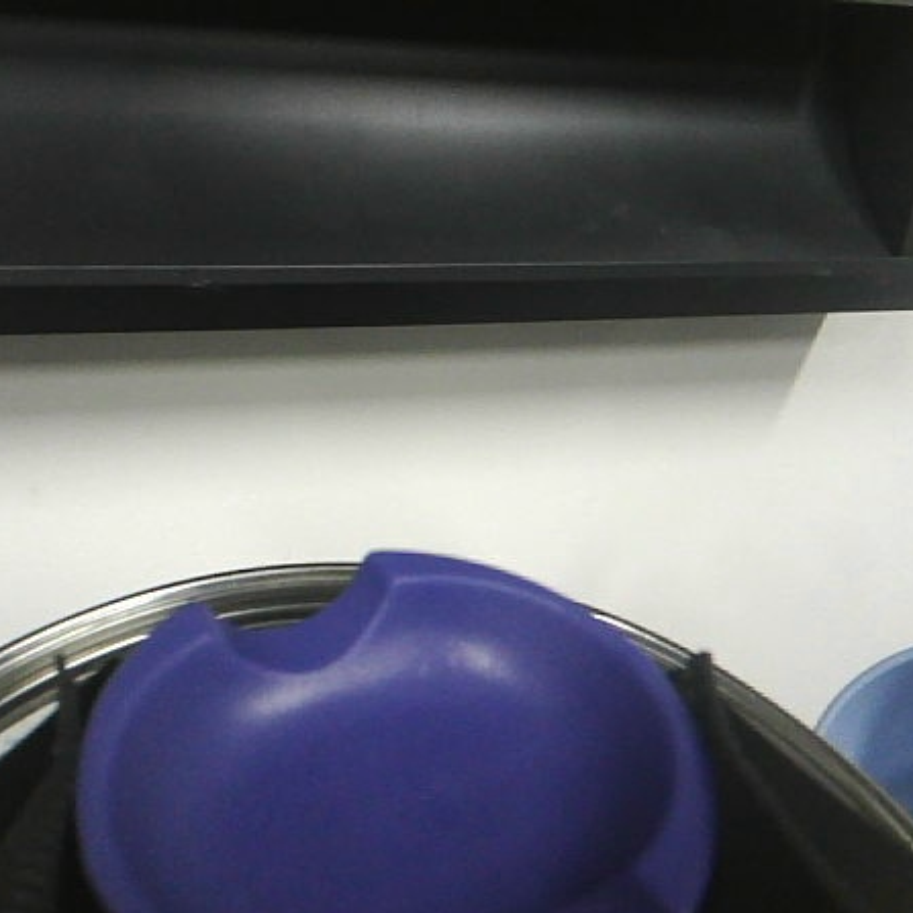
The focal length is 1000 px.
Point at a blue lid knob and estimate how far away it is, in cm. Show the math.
Location: (436, 777)
Endpoints: (82, 766), (707, 766)
Apparent span = 707 - 82 = 625 px
Actual span ~ 5.7 cm
Distance from the camera = focal length * actual span / apparent span = 1000 * 5.7 / 625 = 9.1 cm
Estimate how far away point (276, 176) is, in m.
0.351
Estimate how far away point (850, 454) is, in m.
0.514
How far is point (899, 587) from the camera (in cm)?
55.1
